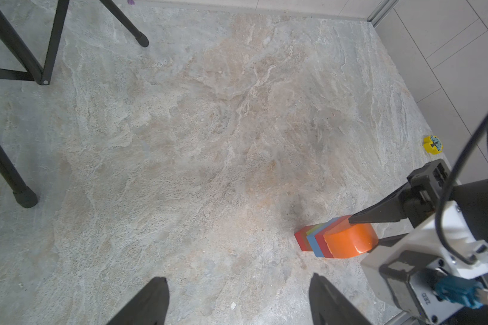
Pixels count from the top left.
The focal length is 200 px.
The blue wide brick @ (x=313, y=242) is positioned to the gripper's right.
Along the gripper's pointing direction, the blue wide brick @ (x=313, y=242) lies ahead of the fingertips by 16.6 centimeters.
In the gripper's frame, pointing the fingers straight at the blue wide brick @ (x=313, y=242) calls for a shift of 11.3 centimeters right and 14.5 centimeters down.
